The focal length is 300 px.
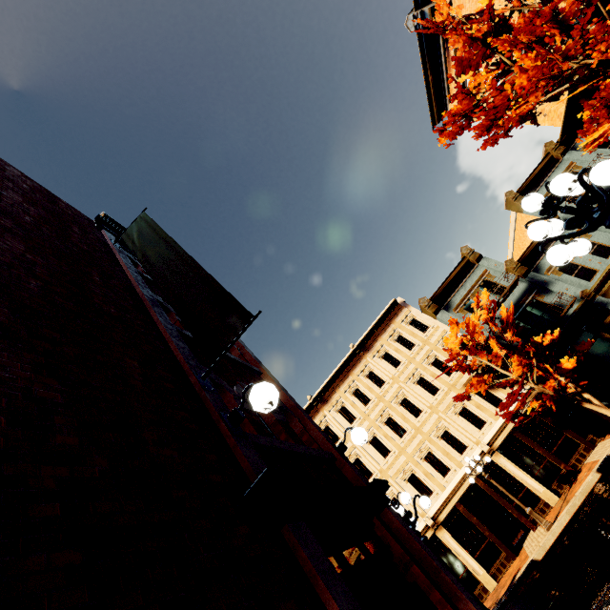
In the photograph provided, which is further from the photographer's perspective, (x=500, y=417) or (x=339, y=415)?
(x=339, y=415)

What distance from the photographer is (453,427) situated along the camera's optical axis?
18156 millimetres

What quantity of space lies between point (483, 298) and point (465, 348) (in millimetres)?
3155

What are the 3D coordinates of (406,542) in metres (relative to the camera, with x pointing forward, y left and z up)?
(4.36, -1.45, -3.40)

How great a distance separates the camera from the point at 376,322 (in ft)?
75.6

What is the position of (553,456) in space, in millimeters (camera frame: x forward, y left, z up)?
(15602, -12701, -7728)

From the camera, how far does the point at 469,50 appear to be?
10.2m

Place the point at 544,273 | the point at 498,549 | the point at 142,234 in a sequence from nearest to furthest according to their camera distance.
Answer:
the point at 142,234 → the point at 498,549 → the point at 544,273

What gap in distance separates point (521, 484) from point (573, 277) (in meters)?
12.4

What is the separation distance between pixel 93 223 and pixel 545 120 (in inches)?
786

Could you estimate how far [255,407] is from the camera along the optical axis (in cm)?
306

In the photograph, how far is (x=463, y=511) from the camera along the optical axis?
53.1 feet

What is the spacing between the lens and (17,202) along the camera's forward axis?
15.3 ft

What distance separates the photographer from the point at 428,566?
163 inches

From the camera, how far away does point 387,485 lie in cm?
509

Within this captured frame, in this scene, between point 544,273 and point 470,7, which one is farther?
point 544,273

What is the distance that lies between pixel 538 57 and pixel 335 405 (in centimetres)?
2031

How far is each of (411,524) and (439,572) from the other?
289cm

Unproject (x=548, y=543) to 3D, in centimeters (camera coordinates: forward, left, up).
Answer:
(1170, -934, -916)

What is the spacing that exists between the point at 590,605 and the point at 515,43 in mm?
13849

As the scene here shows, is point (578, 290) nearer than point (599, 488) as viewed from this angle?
No

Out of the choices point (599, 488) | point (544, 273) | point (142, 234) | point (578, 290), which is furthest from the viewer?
point (544, 273)

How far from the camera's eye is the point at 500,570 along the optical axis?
14602mm
